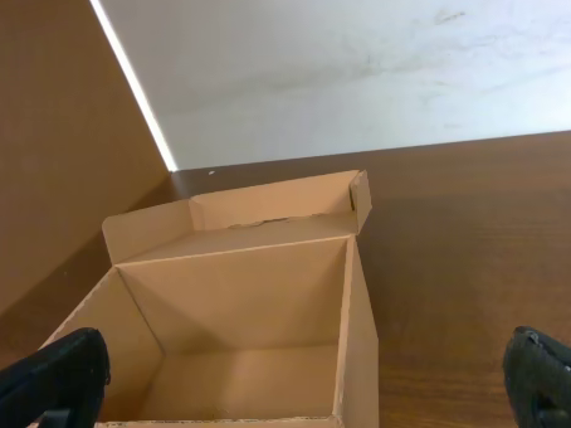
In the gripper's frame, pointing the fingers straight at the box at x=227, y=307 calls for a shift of 6.5 centimetres to the left and 14.2 centimetres down.
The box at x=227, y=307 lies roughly 23.8 centimetres from the fingertips.
